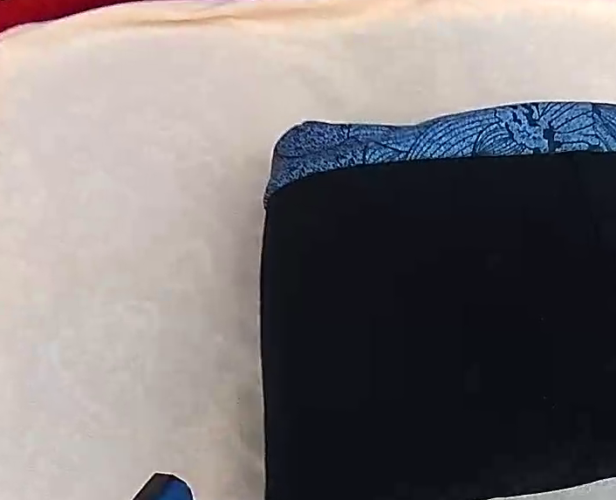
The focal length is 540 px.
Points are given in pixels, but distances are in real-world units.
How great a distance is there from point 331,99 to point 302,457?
25.0 cm

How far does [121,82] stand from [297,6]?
15.0cm

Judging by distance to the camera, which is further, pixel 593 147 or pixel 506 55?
pixel 506 55

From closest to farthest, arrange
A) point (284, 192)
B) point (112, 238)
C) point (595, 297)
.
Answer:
point (595, 297) < point (284, 192) < point (112, 238)

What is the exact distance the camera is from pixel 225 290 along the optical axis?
1.052 ft

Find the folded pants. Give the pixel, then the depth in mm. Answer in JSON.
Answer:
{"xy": [515, 330], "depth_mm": 221}

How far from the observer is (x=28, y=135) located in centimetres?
38.5

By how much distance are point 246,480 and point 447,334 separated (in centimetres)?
14.1

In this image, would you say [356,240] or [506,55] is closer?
[356,240]

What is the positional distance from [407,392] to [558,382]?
0.221 ft

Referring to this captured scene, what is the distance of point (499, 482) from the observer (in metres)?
0.204

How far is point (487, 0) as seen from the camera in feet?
1.277

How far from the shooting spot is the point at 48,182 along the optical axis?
14.31 inches

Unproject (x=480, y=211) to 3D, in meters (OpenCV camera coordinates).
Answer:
(0.080, -0.019, 0.244)

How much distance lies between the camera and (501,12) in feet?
1.269

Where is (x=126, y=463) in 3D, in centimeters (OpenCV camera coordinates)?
(-11.0, 11.9, 28.5)

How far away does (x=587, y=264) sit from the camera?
0.223 metres

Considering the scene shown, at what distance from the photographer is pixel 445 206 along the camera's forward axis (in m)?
0.248
